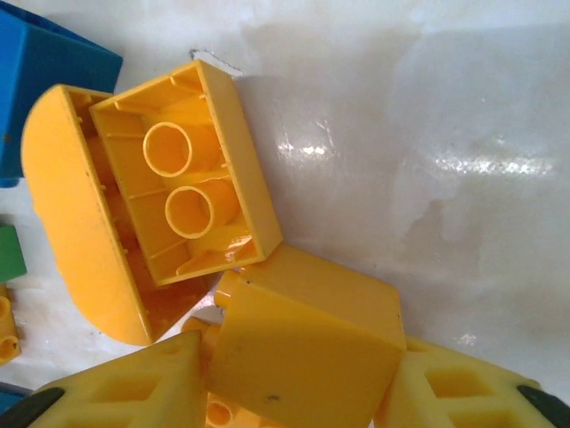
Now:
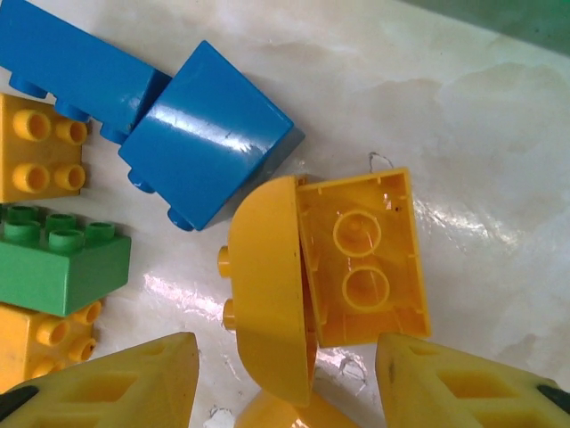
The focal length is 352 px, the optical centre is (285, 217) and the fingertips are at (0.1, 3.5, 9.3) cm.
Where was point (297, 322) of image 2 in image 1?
[113, 253]
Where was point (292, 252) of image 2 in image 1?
[85, 174]
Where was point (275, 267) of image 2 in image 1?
[73, 193]
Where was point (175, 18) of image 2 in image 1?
out of view
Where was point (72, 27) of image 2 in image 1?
out of view
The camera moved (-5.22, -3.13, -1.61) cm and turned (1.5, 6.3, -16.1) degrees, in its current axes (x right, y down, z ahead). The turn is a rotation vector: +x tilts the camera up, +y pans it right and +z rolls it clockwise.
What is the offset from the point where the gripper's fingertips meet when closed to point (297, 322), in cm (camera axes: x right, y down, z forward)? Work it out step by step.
Same point in image 1: (113, 253)
Lens distortion: small
Without the rotation = (113, 253) rotated by (-1.5, -6.3, 16.1) degrees = (57, 207)
Parallax in x = 57 - 297 = -240 px
Pixels from centre = 57 - 285 = -228 px
Depth = (focal length · move right - pixels from centre · move ahead) / parallax = (352 · (-5.22) - (-228) · (-1.61)) / (-240) = (-1837.44 - 367.08) / (-240) = -2204.52 / (-240) = 9.2 cm
Right of the camera = (x - centre x) · depth / focal length = (297 - 285) · 9.2 / 352 = 0.3 cm
Down from the camera = (y - centre y) · depth / focal length = (322 - 217) · 9.2 / 352 = 2.7 cm
Offset = (right, down, depth) - fingertips = (0.3, 2.7, 9.2) - (0.1, 3.5, 9.3) = (0.2, -0.8, -0.1) cm
If I closed now, would that point be between the fingertips? yes
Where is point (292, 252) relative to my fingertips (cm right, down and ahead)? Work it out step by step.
Same point in image 1: (85, 174)
Lens distortion: small
Without the rotation = (85, 174) rotated by (-1.5, -6.3, 16.1) degrees = (52, 118)
Parallax in x = 52 - 292 = -240 px
Pixels from centre = 52 - 285 = -233 px
Depth = (focal length · move right - pixels from centre · move ahead) / parallax = (352 · (-5.22) - (-233) · (-1.61)) / (-240) = (-1837.44 - 375.13) / (-240) = -2212.57 / (-240) = 9.2 cm
Right of the camera = (x - centre x) · depth / focal length = (292 - 285) · 9.2 / 352 = 0.2 cm
Down from the camera = (y - centre y) · depth / focal length = (252 - 217) · 9.2 / 352 = 0.9 cm
Offset = (right, down, depth) - fingertips = (0.2, 0.9, 9.2) - (0.1, 3.5, 9.3) = (0.1, -2.6, -0.1) cm
If I closed now, would that point be between the fingertips? no
